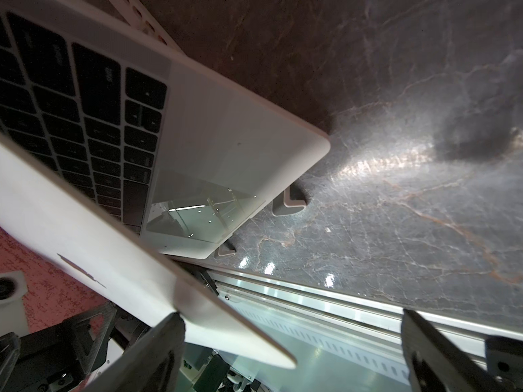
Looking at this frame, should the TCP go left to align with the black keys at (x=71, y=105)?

yes

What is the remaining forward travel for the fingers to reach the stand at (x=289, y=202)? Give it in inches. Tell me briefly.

4.0 inches.

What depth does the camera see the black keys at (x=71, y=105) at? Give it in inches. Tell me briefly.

4.6 inches or so.

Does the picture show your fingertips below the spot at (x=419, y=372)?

No.

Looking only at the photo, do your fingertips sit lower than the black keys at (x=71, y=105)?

Yes.

